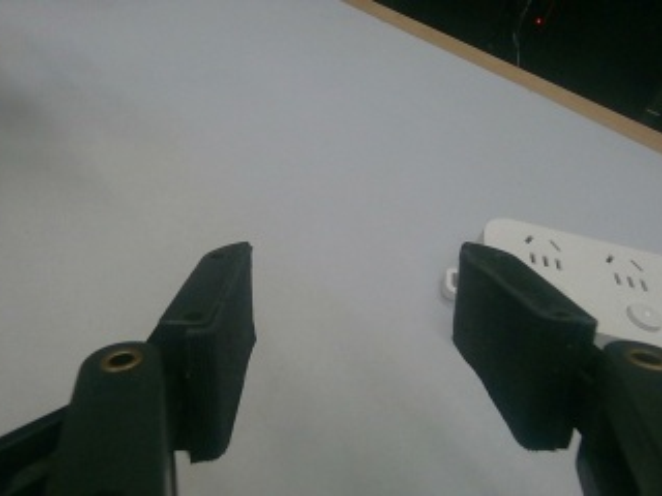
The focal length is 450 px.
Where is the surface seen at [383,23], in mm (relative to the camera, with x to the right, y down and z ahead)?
(64, -272, 547)

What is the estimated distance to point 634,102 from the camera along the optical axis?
5.151 ft

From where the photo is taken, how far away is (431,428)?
7.44 inches

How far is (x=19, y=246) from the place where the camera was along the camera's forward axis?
0.721ft

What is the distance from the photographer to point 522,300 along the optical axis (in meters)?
0.078

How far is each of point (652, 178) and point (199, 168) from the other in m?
0.351

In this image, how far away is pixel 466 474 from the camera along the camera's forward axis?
0.584 feet

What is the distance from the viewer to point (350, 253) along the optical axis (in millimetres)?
255

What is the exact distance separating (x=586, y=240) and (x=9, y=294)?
0.289 meters

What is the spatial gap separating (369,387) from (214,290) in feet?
0.443

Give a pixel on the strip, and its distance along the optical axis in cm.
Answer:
[634, 296], 22.0 cm

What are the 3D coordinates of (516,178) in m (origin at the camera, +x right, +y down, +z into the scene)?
(0.136, -0.051, 0.337)

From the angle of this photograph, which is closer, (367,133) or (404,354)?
(404,354)

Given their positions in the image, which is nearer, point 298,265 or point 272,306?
point 272,306

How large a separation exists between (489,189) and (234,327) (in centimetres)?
28.0

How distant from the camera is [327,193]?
11.43 inches

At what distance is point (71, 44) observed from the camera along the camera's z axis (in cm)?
38.7

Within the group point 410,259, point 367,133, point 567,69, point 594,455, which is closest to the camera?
point 594,455
